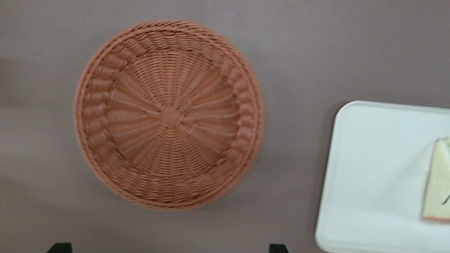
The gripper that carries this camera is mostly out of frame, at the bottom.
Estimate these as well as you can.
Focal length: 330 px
**Question:** Is the round reddish-brown wicker basket at (170,113) less than 20 cm away from the gripper tips or not?
A. Yes B. No
**Answer:** B.

